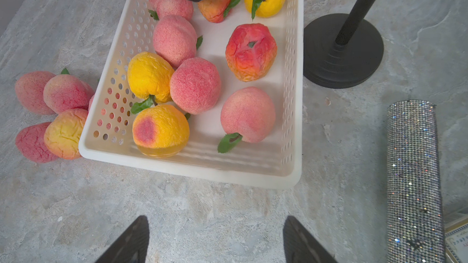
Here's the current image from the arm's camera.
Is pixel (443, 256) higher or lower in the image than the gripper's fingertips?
Pixel (443, 256) is lower in the image.

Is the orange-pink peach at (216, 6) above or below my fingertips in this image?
The orange-pink peach at (216, 6) appears above the fingertips in the image.

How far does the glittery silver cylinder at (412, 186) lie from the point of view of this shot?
The glittery silver cylinder at (412, 186) sits about 184 millimetres away.

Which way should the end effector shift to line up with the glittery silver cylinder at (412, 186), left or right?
Confirmed: right.

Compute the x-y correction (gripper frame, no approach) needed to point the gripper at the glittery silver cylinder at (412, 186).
In the end effector's frame, pointing the fingers straight at the glittery silver cylinder at (412, 186) calls for a shift of 199 millimetres right and 51 millimetres down.

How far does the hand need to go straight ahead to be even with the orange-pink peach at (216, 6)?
Estimated 285 millimetres.

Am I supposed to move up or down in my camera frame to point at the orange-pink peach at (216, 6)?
Head up to aim at the orange-pink peach at (216, 6).

